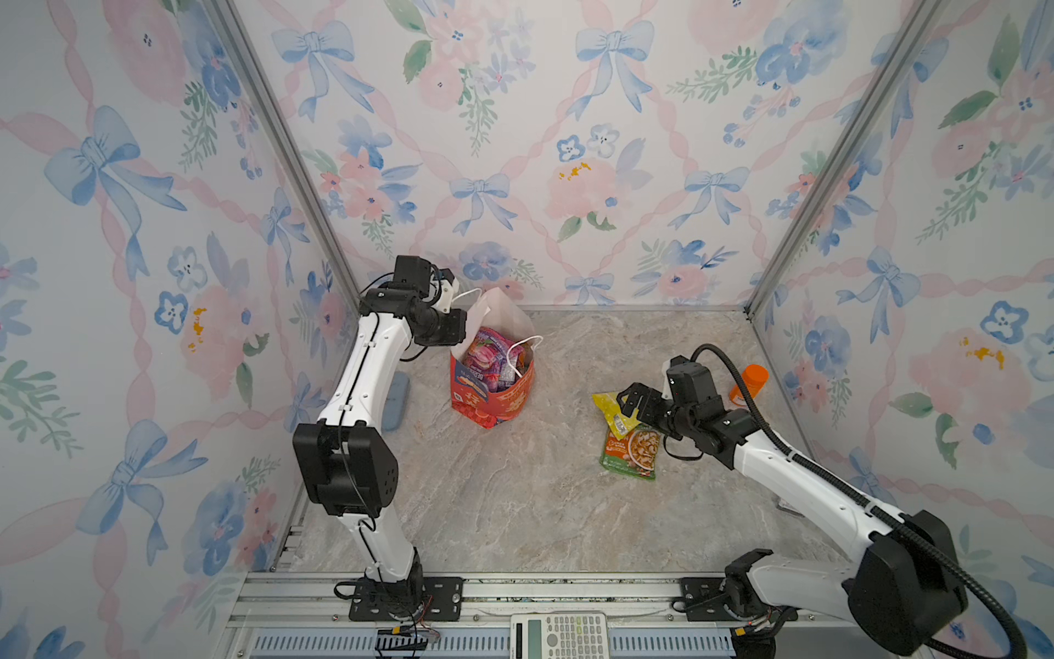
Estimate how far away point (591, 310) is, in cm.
123.8
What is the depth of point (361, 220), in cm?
104.0
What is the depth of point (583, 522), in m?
0.84
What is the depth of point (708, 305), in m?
1.27
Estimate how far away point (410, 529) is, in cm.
83.3
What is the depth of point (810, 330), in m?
1.02
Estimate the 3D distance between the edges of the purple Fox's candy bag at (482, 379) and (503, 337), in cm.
10.1
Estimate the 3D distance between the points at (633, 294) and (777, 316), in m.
0.41
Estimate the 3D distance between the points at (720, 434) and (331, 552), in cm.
75.6
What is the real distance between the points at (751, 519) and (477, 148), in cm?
99.1
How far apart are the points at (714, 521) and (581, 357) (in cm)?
49.4
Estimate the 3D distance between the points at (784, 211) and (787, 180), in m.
0.08
